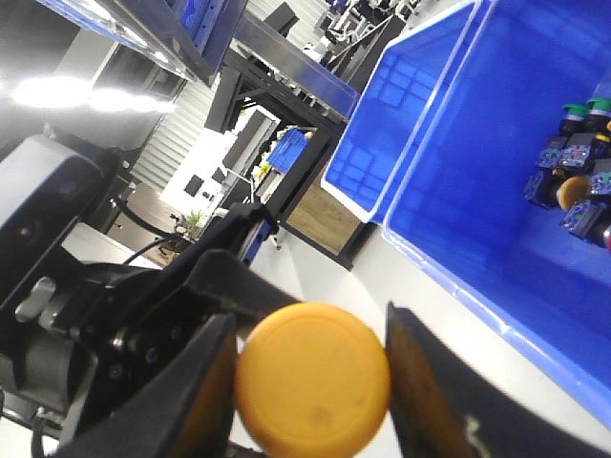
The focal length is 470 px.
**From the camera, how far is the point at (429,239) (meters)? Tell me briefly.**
0.566 meters, roughly.

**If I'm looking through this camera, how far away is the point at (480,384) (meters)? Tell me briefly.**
Close to 0.079 meters.

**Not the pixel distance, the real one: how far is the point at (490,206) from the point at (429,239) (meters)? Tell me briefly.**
Estimated: 0.084 meters.

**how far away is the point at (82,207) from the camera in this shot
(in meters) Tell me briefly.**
It's roughly 0.185 meters from the lens.

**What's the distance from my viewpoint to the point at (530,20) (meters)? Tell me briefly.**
Estimated at 0.534 meters.

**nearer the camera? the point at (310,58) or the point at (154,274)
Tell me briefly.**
It looks like the point at (154,274) is nearer.

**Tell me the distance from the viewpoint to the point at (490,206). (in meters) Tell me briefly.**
I'd say 0.570 meters.

